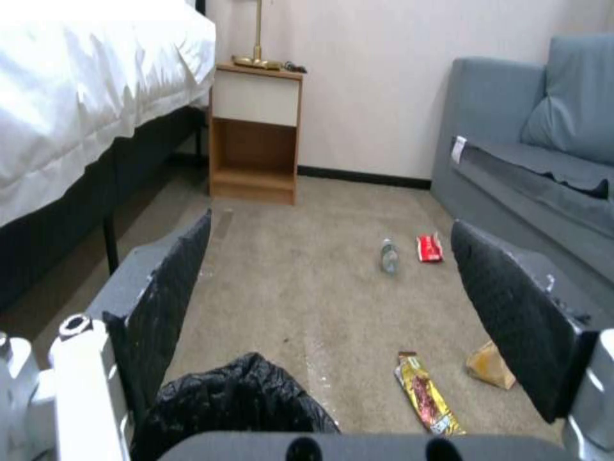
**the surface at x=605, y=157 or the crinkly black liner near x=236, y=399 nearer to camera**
the crinkly black liner near x=236, y=399

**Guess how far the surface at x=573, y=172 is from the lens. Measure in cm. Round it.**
around 102 cm

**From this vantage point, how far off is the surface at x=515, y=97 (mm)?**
around 1592 mm

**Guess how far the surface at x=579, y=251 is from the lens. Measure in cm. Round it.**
around 85 cm

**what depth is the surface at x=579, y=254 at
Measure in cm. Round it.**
around 85 cm

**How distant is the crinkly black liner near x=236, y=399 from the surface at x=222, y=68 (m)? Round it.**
around 1.19 m

